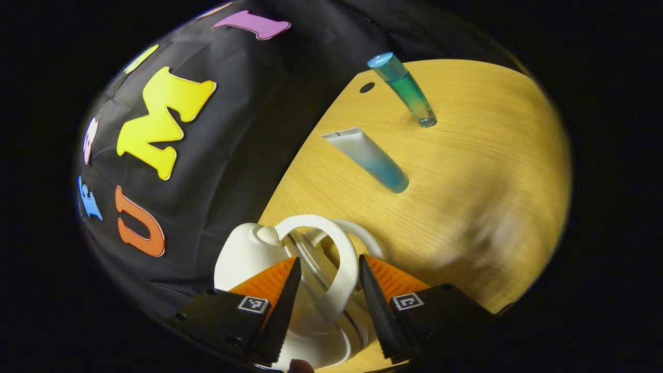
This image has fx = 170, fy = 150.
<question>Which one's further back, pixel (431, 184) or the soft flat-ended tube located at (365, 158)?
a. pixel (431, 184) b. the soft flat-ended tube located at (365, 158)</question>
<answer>a.</answer>
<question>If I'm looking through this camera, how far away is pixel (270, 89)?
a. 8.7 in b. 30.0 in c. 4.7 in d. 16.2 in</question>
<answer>d.</answer>
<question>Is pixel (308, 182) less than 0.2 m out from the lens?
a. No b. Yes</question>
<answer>a.</answer>
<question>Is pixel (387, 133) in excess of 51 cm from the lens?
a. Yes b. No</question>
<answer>b.</answer>
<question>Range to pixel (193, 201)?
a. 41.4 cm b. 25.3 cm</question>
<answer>a.</answer>
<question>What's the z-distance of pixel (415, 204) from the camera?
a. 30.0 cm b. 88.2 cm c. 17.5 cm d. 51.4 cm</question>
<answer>c.</answer>
